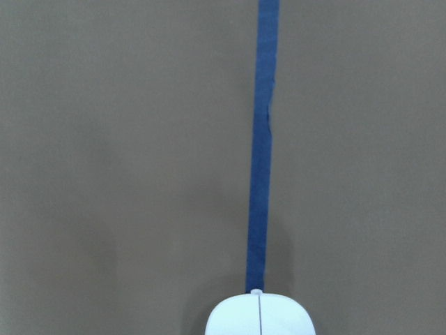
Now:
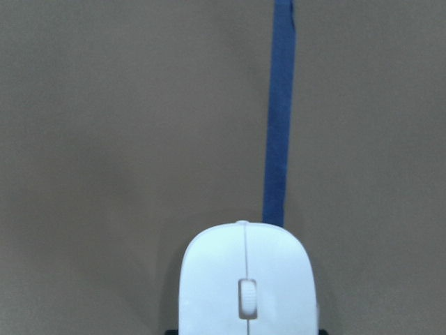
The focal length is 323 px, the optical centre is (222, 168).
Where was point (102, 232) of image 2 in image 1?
[109, 299]
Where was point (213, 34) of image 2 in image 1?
[203, 135]
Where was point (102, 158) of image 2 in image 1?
[109, 238]
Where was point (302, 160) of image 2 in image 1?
[280, 238]
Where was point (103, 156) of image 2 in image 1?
[110, 236]
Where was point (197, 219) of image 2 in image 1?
[190, 288]
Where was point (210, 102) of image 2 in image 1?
[201, 190]
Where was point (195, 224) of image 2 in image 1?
[188, 292]
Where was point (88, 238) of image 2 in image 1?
[97, 304]
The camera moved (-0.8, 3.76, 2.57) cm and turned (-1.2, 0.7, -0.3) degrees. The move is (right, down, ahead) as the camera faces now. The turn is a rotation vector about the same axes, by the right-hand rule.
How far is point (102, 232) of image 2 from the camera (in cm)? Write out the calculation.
In image 1: (109, 299)
Lens distortion: small
With the camera's turn undone = (109, 299) rotated by (1.2, -0.7, 0.3) degrees = (105, 291)
Shift in y = 291 - 232 = 59 px
Pixels from centre = 291 - 168 = 123 px
Depth = (focal length × move down - pixels from centre × move ahead) / shift = (323 × 3.76 - 123 × 2.57) / 59 = (1214.48 - 316.11) / 59 = 898.37 / 59 = 15.2 cm
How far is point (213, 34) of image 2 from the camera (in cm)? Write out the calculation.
In image 1: (203, 135)
Lens distortion: small
With the camera's turn undone = (203, 135) rotated by (1.2, -0.7, 0.3) degrees = (199, 128)
Shift in y = 128 - 34 = 94 px
Pixels from centre = 128 - 168 = -40 px
Depth = (focal length × move down - pixels from centre × move ahead) / shift = (323 × 3.76 - (-40) × 2.57) / 94 = (1214.48 - (-102.8)) / 94 = 1317.28 / 94 = 14.0 cm
